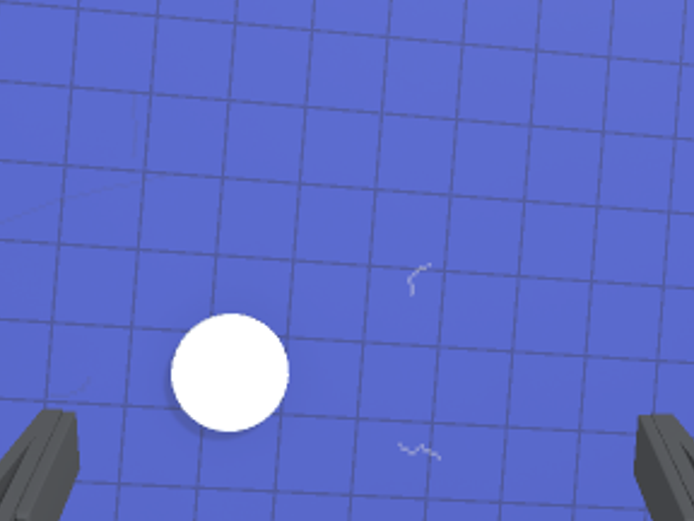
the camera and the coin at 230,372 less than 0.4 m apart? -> yes
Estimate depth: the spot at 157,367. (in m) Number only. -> 0.242
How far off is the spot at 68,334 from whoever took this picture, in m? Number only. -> 0.239
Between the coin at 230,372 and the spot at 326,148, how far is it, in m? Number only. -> 0.050
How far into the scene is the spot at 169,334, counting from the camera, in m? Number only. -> 0.241
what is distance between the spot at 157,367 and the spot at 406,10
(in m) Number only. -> 0.090
